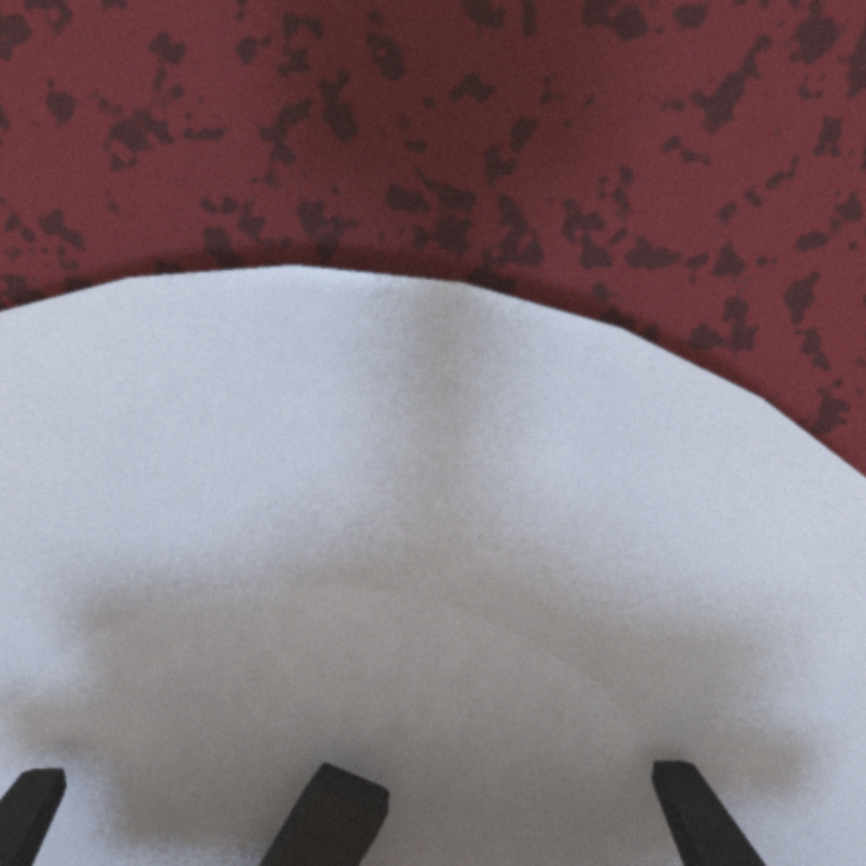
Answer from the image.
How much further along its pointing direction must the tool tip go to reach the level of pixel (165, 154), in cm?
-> 1.4 cm.
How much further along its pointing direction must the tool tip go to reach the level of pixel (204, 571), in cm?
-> 0.7 cm.
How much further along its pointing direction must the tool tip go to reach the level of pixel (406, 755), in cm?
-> 0.6 cm.
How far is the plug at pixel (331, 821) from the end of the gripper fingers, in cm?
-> 1.1 cm.
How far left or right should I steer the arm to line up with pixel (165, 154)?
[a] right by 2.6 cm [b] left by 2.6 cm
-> [b]
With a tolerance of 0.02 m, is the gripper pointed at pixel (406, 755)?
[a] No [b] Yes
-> [b]
